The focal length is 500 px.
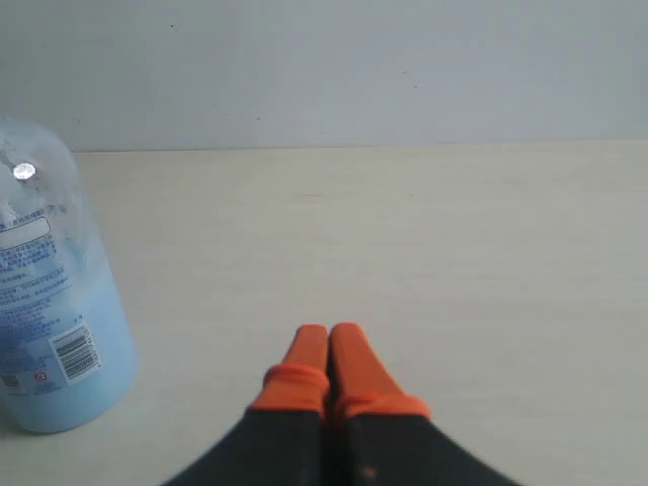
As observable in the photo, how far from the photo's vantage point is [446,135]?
66.6cm

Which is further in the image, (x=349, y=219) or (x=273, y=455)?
(x=349, y=219)

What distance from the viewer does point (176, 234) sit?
50.4 cm

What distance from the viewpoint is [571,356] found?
353 mm

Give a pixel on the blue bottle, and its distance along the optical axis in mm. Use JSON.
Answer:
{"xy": [51, 305], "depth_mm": 273}

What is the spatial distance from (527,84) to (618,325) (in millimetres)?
353

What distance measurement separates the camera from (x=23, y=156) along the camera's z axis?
252 millimetres

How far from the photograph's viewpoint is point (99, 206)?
55.7cm

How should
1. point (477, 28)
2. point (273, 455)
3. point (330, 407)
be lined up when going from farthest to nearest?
point (477, 28)
point (330, 407)
point (273, 455)

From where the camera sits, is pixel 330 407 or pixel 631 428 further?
pixel 631 428

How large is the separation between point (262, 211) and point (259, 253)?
7.9cm

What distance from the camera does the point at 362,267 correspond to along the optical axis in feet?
1.465

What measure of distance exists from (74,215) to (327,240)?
0.830 feet

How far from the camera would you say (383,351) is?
0.361m

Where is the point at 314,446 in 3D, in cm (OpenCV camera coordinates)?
(-0.1, 3.2, 7.1)

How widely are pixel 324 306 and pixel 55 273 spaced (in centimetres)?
20.2

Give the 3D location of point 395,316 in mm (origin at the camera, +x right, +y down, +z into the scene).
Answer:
(57, 74, 391)

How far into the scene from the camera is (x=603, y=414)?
31.2 cm
